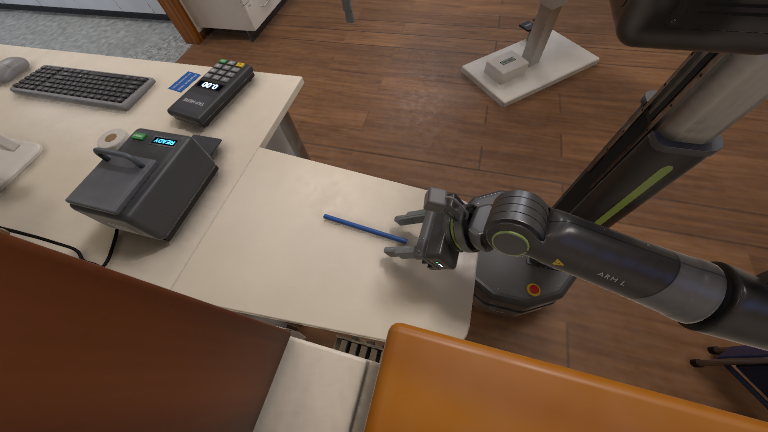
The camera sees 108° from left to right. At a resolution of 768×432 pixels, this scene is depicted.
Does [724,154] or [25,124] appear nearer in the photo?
[25,124]

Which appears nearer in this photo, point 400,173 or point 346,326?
point 346,326

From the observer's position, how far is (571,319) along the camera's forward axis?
4.048 feet

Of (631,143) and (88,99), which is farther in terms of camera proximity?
(88,99)

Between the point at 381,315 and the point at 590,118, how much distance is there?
6.628ft

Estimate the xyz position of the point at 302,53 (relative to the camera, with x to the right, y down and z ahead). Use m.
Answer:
(-0.691, -1.378, 2.382)

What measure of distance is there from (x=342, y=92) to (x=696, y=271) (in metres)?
2.151

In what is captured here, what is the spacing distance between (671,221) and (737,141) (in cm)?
76.8

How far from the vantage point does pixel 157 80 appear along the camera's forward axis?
848 mm

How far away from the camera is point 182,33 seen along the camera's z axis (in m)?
2.517

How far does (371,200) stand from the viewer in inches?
22.88

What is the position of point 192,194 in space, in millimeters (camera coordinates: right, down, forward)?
(-399, -45, 586)

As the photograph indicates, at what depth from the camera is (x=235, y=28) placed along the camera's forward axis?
244.9 cm

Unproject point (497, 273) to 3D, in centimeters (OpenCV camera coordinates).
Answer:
(44.3, 22.4, 109.7)

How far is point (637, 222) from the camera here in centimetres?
142.6

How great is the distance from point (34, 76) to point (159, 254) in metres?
0.872

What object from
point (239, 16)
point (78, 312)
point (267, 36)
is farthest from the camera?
point (267, 36)

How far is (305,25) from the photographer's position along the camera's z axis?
8.523ft

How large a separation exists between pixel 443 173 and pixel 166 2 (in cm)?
267.4

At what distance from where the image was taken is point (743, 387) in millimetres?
1074

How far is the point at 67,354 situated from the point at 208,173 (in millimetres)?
645

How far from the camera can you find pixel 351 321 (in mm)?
468

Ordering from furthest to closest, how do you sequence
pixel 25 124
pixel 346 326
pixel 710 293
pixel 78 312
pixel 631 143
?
pixel 25 124, pixel 631 143, pixel 346 326, pixel 710 293, pixel 78 312
